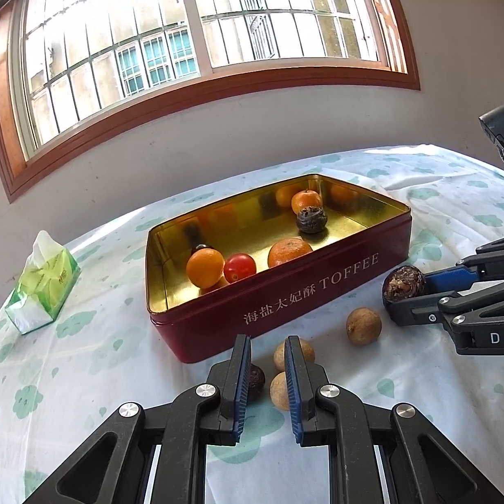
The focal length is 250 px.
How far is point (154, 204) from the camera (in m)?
0.54
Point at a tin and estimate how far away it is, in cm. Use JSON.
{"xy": [305, 294], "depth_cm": 18.1}
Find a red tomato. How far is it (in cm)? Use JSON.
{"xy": [239, 266], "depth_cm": 22.0}
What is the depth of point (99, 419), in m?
0.14
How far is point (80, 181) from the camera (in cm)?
55.5
